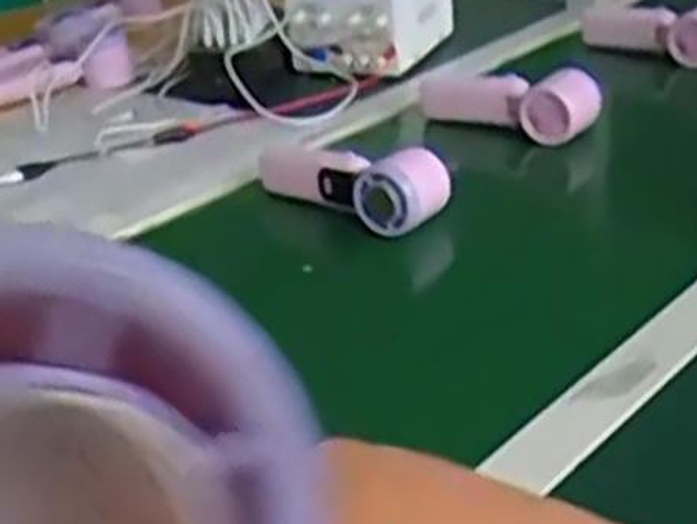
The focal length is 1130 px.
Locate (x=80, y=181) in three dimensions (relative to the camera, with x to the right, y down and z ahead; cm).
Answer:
(-24.3, -7.3, 102.2)

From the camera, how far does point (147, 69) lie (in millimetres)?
1277

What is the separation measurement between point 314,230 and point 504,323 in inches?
6.93

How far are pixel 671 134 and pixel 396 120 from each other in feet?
1.136

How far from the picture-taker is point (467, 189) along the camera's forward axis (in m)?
1.090

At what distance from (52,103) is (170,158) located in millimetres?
226

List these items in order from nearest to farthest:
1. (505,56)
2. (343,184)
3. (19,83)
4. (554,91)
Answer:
(343,184), (554,91), (19,83), (505,56)

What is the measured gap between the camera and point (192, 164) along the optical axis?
1010 millimetres

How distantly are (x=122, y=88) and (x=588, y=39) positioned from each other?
20.96 inches

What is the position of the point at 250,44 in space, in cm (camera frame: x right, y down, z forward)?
(-10.0, -22.1, 114.7)

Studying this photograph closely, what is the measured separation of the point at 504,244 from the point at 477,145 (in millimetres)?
99

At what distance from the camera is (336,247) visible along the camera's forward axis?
925 millimetres

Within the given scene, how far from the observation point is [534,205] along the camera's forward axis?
104.3cm

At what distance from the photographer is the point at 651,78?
1.256 meters

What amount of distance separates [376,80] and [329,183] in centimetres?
34.0

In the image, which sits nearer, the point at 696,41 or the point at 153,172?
the point at 153,172

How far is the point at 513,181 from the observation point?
1.045m

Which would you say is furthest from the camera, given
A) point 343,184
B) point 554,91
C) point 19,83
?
point 19,83

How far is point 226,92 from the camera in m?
1.158

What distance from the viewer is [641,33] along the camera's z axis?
122.1cm

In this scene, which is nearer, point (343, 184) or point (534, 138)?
point (343, 184)

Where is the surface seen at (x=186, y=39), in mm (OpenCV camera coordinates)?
(-174, -238, 1213)

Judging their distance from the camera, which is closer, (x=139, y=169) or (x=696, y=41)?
(x=139, y=169)
